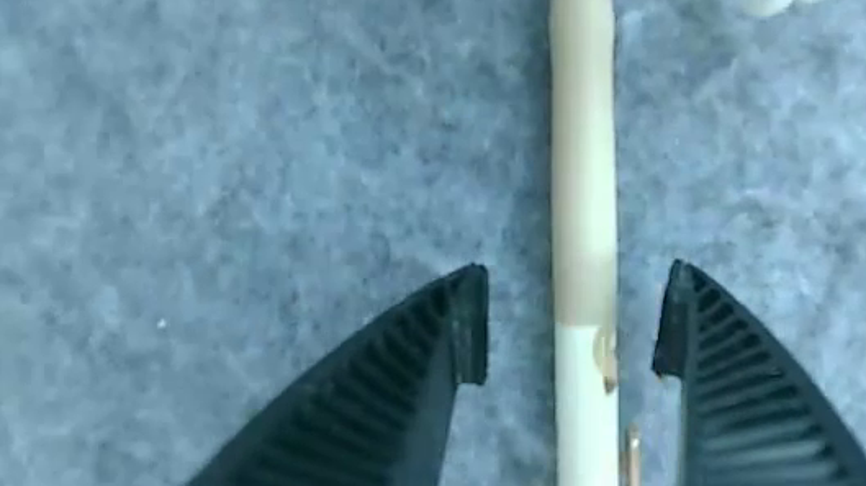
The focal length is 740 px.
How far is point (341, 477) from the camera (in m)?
0.08
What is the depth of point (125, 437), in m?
0.13
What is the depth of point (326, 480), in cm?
8.2
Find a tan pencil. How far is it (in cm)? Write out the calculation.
Position in the image: (581, 149)
Edge pixels: (552, 228), (616, 227)
Size in pixels = sqrt((616 - 552)^2 + (228 - 227)^2) = 64 px
True size ≈ 1.1 cm
Distance = focal length * true size / size in pixels = 740 * 1.1 / 64 = 12.7 cm
